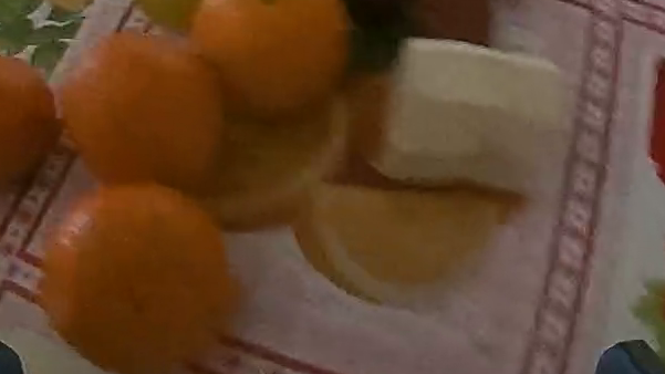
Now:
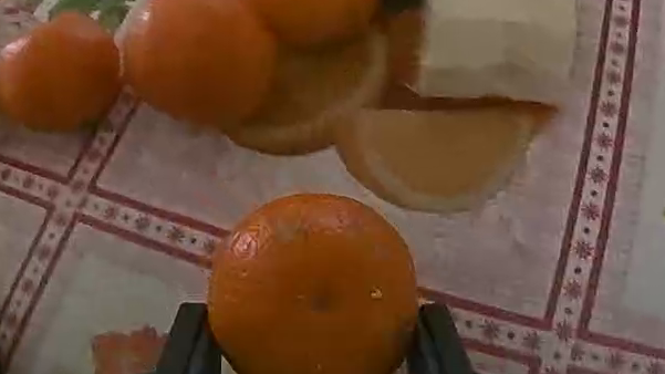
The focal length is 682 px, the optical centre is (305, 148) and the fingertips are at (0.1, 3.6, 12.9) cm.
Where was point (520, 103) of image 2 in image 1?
[491, 190]
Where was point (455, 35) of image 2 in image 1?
[427, 116]
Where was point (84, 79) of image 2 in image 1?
[16, 130]
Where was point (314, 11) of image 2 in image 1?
[273, 76]
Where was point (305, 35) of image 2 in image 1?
[262, 101]
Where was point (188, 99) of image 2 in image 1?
[130, 162]
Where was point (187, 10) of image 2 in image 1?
[132, 61]
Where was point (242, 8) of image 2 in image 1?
[193, 64]
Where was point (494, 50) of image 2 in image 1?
[468, 135]
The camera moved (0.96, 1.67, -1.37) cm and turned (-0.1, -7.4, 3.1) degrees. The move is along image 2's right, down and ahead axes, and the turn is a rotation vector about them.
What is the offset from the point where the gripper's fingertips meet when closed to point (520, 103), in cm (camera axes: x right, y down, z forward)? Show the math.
In image 1: (491, 190)
Lens distortion: small
Corrected for the turn = (491, 190) rotated by (0.1, 7.4, -3.1) degrees = (592, 178)
Disparity in y = 178 - 103 = 75 px
Pixels from centre = 178 - 148 = 30 px
Depth = (focal length · move down - pixels from centre · move ahead) / disparity = (682 · 1.67 - 30 · (-1.37)) / 75 = (1138.94 - (-41.1)) / 75 = 1180.04 / 75 = 15.7 cm
Right of the camera ≈ 5.1 cm
Down from the camera ≈ -1.1 cm
From the fingertips = (right, down, depth) - fingertips = (5.1, -1.1, 15.7) - (0.1, 3.6, 12.9) = (5.0, -4.7, 2.8) cm
Between the fingers? no
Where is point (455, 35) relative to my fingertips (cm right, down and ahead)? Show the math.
In image 1: (427, 116)
Lens distortion: small
Corrected for the turn = (427, 116) rotated by (0.1, 7.4, -3.1) degrees = (519, 105)
Disparity in y = 105 - 35 = 70 px
Pixels from centre = 105 - 148 = -43 px
Depth = (focal length · move down - pixels from centre · move ahead) / disparity = (682 · 1.67 - (-43) · (-1.37)) / 70 = (1138.94 - 58.91) / 70 = 1080.03 / 70 = 15.4 cm
Right of the camera = (x - centre x) · depth / focal length = (455 - 305) · 15.4 / 682 = 3.4 cm
Down from the camera = (y - centre y) · depth / focal length = (35 - 148) · 15.4 / 682 = -2.6 cm
From the fingertips = (right, down, depth) - fingertips = (3.4, -2.6, 15.4) - (0.1, 3.6, 12.9) = (3.3, -6.2, 2.5) cm
Between the fingers? no
